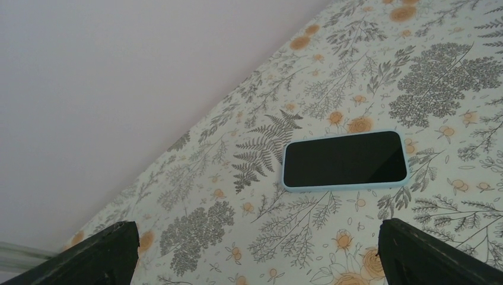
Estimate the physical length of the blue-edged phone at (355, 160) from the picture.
~149 mm
